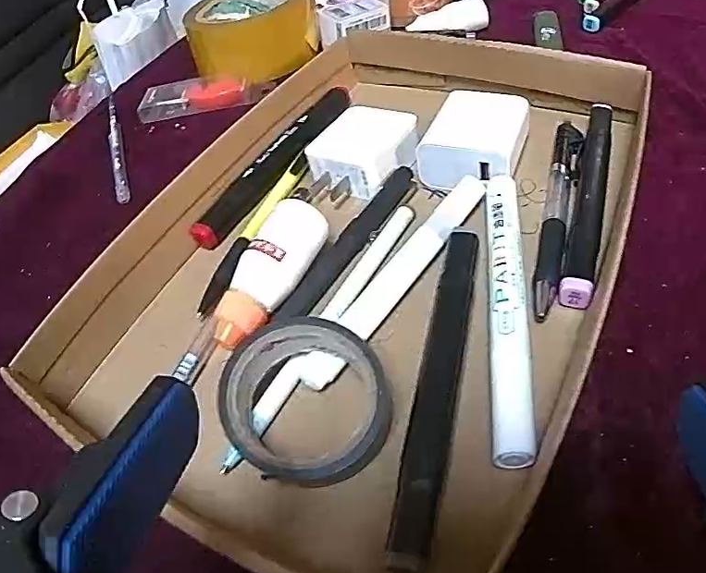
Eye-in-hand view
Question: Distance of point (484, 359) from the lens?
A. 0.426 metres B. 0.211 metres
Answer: B.

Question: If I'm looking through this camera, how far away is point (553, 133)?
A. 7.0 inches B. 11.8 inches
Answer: B.

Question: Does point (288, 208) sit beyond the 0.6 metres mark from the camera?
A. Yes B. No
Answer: B.

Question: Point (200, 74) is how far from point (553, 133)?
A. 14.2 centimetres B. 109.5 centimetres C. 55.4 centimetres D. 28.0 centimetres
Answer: D.

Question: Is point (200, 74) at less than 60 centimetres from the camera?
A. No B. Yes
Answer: B.

